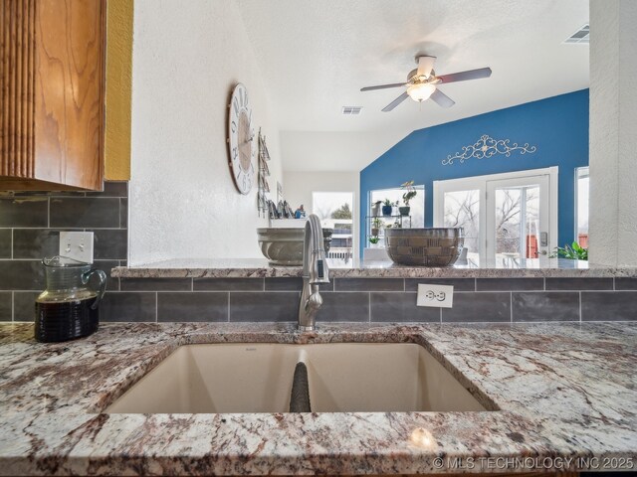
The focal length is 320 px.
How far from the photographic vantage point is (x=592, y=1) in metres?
1.18

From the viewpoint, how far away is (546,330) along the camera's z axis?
92 centimetres

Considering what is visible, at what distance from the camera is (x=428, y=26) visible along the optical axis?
2623 mm

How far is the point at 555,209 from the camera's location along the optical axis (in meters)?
4.12

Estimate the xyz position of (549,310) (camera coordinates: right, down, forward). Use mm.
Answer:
(733, 229, 998)

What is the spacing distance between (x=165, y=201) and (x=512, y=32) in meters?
3.18

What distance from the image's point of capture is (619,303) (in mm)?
1012

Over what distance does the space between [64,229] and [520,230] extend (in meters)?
5.08

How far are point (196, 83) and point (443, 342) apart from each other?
4.87 ft

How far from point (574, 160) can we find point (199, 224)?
460 cm

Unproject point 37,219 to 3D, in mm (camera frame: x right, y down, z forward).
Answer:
(-838, -58, 939)

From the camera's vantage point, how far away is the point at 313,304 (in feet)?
2.75

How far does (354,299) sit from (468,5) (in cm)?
259

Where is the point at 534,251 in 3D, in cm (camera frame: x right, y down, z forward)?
(298, 18, 433)

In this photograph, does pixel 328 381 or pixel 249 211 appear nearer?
pixel 328 381

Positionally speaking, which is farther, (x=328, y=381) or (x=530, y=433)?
(x=328, y=381)

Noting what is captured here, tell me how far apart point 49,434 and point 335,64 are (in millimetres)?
3457

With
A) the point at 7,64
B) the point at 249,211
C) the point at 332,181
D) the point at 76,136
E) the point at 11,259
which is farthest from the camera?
the point at 332,181

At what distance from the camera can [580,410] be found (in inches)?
19.9

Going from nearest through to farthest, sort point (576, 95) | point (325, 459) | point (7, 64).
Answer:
point (325, 459) → point (7, 64) → point (576, 95)

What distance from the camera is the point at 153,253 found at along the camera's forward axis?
108 centimetres

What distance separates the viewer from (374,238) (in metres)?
6.00

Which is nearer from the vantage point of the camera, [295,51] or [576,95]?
[295,51]
